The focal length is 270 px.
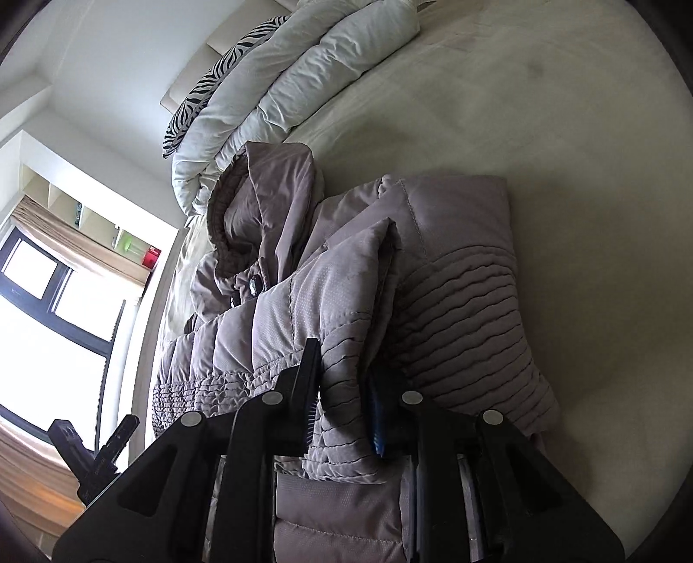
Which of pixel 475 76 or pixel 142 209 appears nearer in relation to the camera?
pixel 475 76

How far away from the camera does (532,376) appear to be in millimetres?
87

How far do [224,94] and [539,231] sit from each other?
75.0 centimetres

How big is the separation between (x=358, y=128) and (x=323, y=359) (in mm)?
380

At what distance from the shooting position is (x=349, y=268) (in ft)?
0.354

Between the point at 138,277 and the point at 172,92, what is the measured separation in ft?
4.872

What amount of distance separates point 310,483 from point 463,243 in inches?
6.99

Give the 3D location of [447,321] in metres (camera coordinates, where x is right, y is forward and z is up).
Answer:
(0.046, 0.105, -0.019)

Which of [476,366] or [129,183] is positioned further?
[129,183]

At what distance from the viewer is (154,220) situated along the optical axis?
5.004 ft

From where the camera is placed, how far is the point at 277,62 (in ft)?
1.596

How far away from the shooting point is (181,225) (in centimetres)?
166.4

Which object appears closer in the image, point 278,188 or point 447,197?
point 447,197

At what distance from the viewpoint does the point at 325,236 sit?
226 mm

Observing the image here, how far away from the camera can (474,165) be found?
197 millimetres

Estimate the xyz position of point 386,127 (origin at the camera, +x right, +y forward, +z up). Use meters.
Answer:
(0.064, 0.318, 0.204)

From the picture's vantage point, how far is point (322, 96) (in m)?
0.542

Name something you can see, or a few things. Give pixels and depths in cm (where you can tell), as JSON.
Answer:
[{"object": "window", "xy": [52, 312]}, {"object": "jacket sleeve", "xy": [342, 329], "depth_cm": 9.7}]
